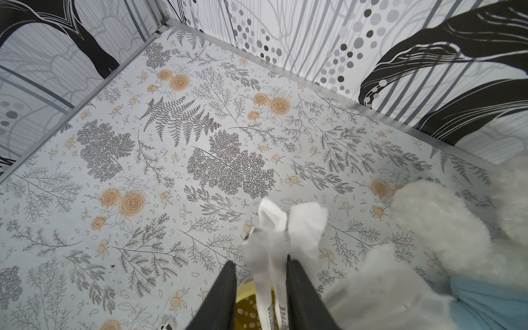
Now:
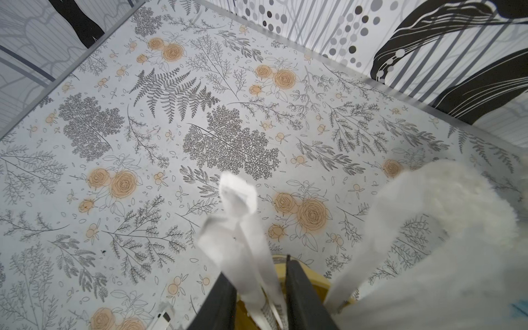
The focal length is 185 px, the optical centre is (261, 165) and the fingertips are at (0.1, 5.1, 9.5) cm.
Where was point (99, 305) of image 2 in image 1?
[107, 317]
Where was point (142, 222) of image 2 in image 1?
[148, 238]
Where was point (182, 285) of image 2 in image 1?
[184, 299]
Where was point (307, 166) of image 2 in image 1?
[300, 185]
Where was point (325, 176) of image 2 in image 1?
[317, 195]
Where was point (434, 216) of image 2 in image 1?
[417, 232]
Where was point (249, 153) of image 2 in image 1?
[247, 174]
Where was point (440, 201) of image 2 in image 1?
[418, 219]
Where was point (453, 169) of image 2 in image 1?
[429, 190]
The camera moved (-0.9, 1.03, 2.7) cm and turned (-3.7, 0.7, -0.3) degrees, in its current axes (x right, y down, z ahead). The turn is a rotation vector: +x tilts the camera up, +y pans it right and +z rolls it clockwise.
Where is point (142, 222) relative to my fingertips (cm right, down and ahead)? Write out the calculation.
In image 1: (148, 238)
Lens distortion: small
Corrected for the turn = (148, 238) rotated by (3.7, -0.7, 0.3) degrees = (147, 224)
Shift in x = 147 - 142 = 5 px, too small to triangulate
Depth: about 25.9 cm
Right of the camera: about -16.7 cm
Down from the camera: about 7.5 cm
From the fingertips = (right, down, depth) - fingertips = (-16.7, 7.5, 25.9) - (0.1, 5.1, 9.5) = (-16.8, 2.4, 16.4) cm
Is that point where the fingertips would close? no
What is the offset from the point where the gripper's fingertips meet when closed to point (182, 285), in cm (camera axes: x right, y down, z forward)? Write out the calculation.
In image 1: (184, 299)
Lens distortion: small
Corrected for the turn = (184, 299) rotated by (3.7, -0.7, 0.3) degrees = (184, 282)
Shift in y = 282 - 285 = -3 px, too small to triangulate
Depth: about 23.6 cm
Right of the camera: about -10.1 cm
Down from the camera: about 14.4 cm
From the fingertips = (right, down, depth) - fingertips = (-10.1, 14.4, 23.6) - (0.1, 5.1, 9.5) = (-10.2, 9.3, 14.1) cm
Is that point where the fingertips would close? no
